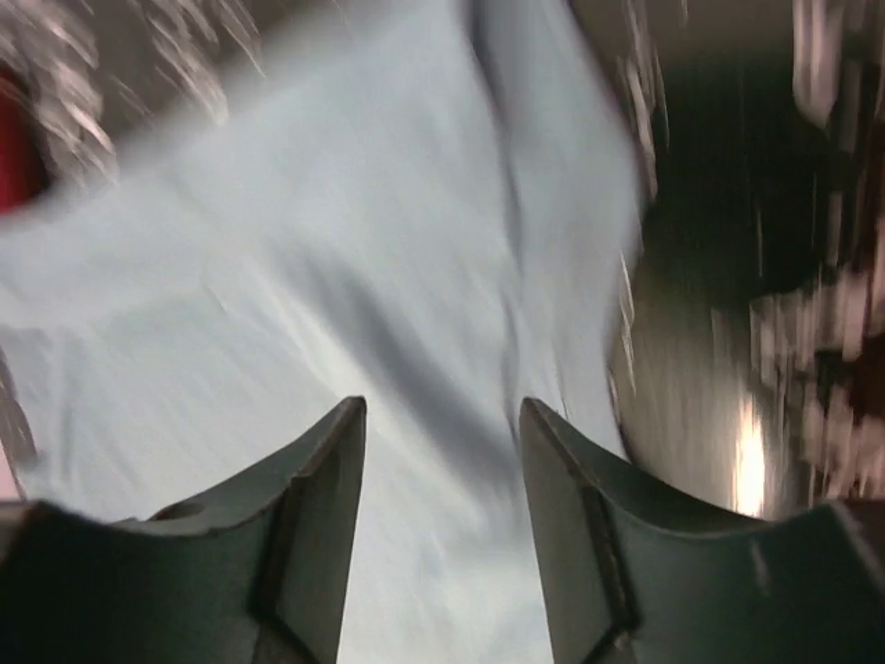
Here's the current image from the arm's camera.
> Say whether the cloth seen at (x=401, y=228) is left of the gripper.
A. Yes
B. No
A. Yes
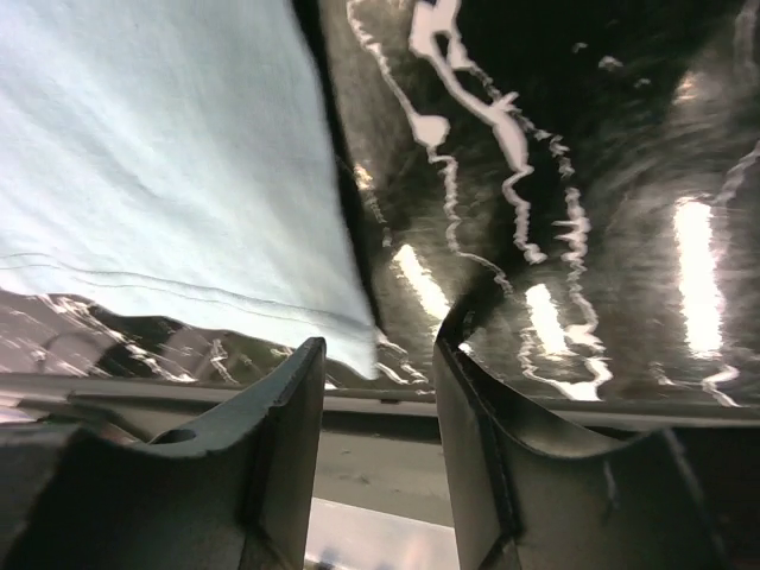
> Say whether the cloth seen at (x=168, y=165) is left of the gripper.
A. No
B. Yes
B. Yes
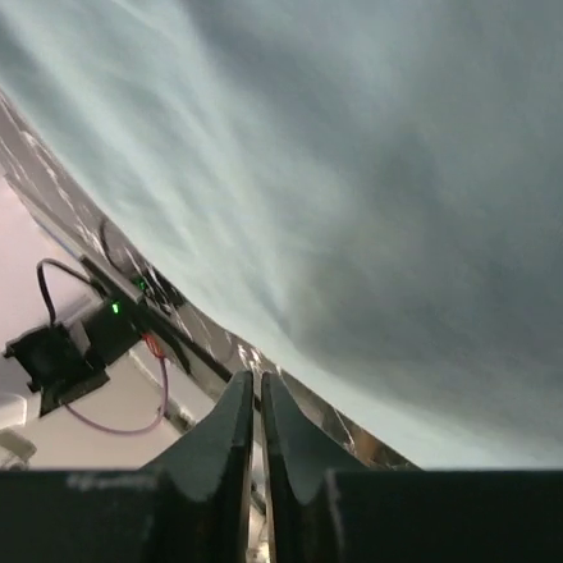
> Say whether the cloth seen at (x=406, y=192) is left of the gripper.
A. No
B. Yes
A. No
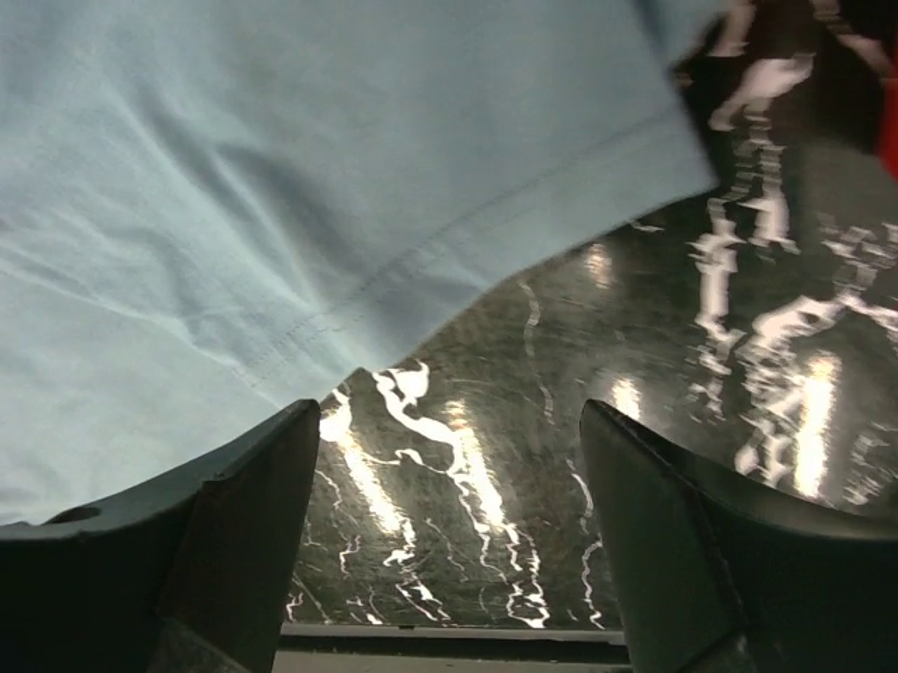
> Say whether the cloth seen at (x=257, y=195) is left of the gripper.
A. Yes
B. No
A. Yes
